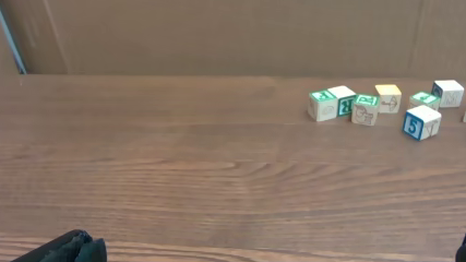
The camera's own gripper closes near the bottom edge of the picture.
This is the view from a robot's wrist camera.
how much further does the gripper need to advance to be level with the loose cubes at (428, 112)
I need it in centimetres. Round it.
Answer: 32
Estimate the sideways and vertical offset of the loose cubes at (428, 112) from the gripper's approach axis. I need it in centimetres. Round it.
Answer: 19 to the right, 10 down
